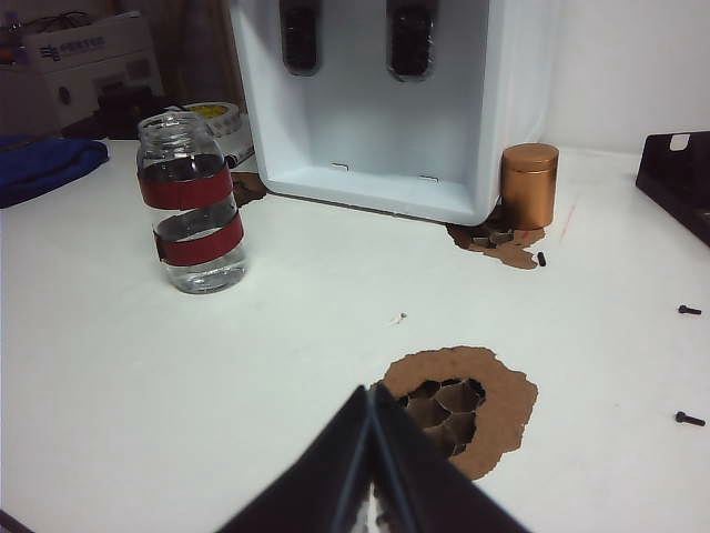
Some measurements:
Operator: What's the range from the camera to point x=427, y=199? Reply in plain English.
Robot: In this image, the depth of point x=427, y=199 is roughly 480 mm.
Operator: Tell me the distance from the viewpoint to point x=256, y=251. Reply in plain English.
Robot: The depth of point x=256, y=251 is 452 mm.
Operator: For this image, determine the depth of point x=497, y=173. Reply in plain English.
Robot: In this image, the depth of point x=497, y=173 is roughly 443 mm.
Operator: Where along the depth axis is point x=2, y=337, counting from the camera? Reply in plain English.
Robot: Measured from the camera, point x=2, y=337 is 373 mm away.
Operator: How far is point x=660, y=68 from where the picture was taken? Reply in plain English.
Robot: The depth at point x=660, y=68 is 535 mm.
